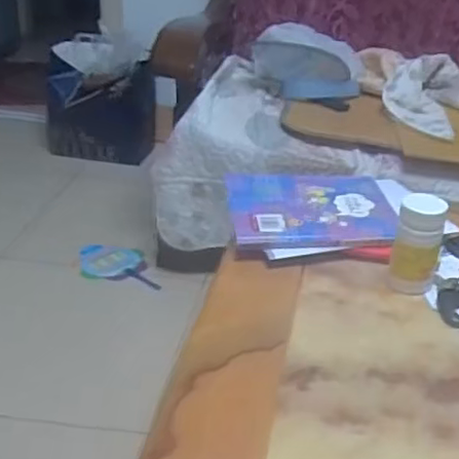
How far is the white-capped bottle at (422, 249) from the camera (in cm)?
73.7
